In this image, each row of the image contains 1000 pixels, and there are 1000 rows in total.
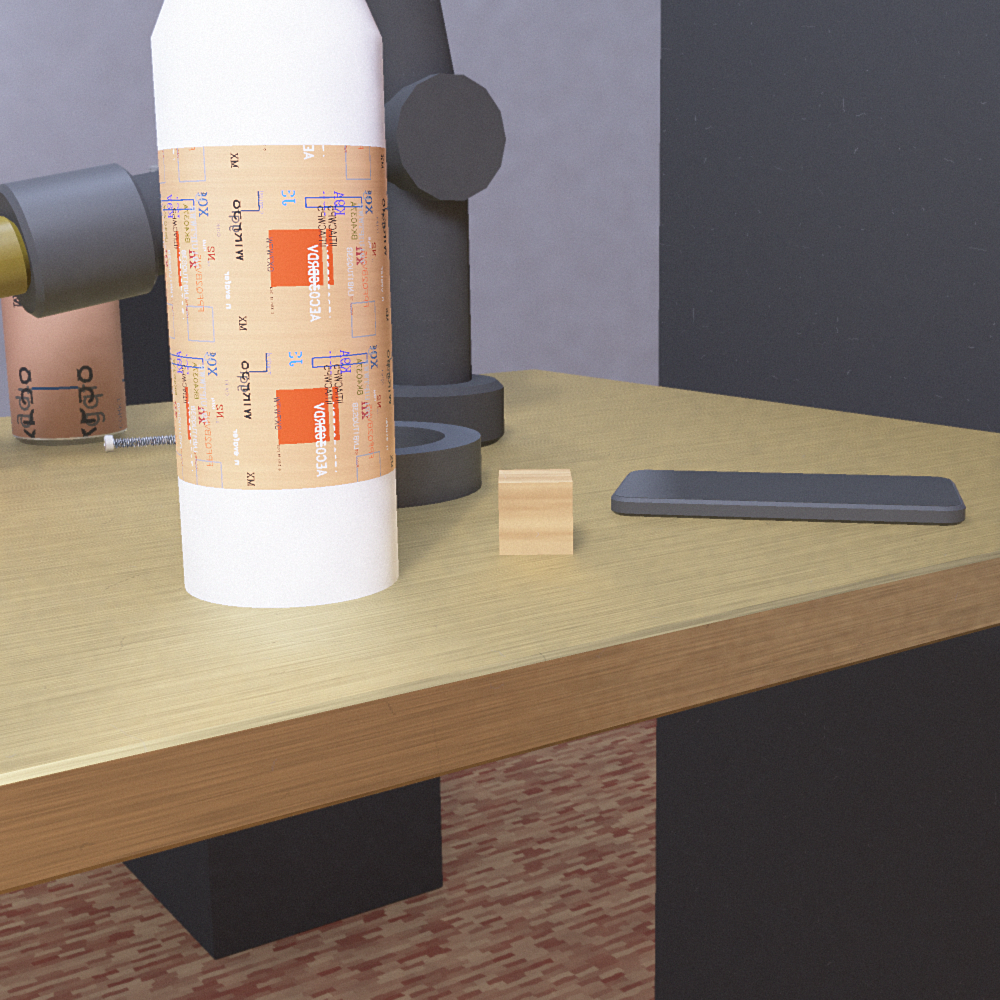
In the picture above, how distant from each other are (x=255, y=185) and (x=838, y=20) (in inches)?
29.11

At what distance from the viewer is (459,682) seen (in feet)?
1.325

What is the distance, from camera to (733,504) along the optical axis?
0.596m

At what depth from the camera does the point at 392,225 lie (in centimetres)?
77.5

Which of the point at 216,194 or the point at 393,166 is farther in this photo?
the point at 393,166

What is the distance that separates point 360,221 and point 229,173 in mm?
45

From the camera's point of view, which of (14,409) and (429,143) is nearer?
(429,143)

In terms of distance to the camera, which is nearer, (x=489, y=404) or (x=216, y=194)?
(x=216, y=194)

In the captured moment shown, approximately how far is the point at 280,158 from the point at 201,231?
0.035 m

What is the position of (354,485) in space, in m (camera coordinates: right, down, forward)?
(-0.049, -0.005, 0.477)

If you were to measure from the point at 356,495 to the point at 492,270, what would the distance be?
3.569 m

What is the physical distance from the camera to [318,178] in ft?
1.483

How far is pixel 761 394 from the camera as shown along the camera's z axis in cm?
117.3

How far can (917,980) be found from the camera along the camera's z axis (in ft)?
3.643

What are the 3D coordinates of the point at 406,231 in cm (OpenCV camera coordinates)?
(-5.1, -14.6, 77.2)

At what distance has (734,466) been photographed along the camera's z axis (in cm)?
72.2

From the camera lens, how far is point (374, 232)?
473 mm
